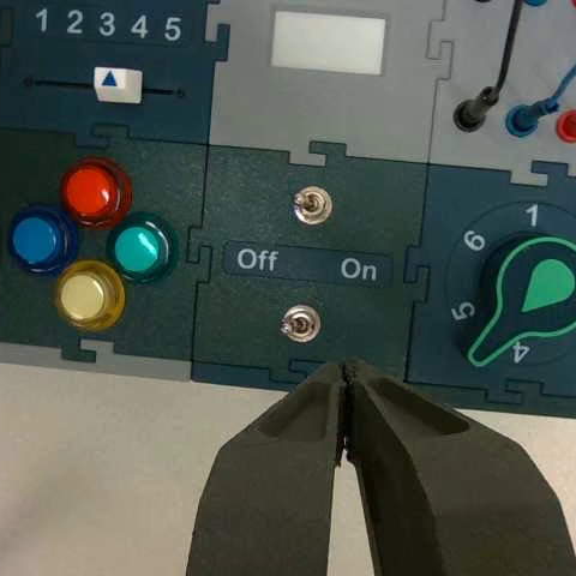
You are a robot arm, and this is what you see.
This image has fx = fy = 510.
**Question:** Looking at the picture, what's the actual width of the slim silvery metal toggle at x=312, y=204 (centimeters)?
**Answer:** 1.8 centimeters

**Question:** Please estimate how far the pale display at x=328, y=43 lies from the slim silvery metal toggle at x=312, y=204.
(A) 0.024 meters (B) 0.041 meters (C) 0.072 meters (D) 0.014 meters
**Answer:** (C) 0.072 meters

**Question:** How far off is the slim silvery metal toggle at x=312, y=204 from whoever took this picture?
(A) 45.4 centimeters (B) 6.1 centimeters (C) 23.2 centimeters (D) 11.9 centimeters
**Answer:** (C) 23.2 centimeters

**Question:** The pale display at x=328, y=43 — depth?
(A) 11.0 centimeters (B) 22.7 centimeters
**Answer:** (B) 22.7 centimeters

